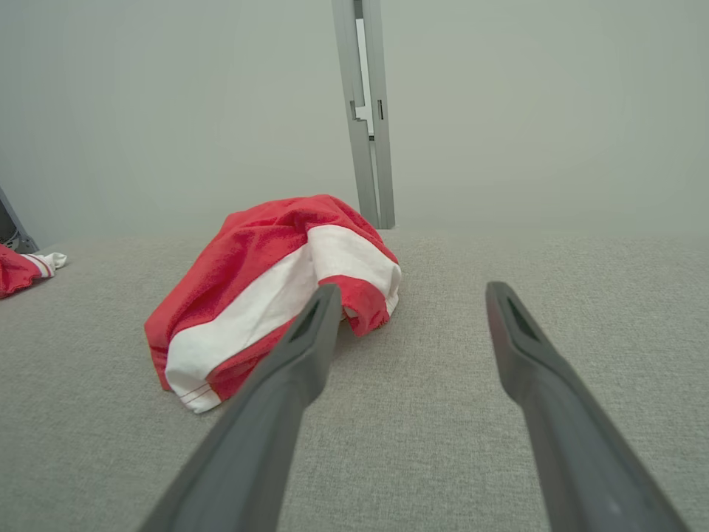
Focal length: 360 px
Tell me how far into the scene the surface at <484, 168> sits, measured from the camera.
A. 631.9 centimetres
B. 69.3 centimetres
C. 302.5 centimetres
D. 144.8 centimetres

B

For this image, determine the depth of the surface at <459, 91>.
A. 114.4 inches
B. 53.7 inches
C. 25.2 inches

C

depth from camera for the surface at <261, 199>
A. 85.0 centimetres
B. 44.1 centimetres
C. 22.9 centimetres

A

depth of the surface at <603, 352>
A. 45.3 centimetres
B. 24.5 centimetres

B

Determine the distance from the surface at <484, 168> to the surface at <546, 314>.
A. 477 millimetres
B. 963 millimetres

A

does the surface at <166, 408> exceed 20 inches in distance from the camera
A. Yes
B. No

B

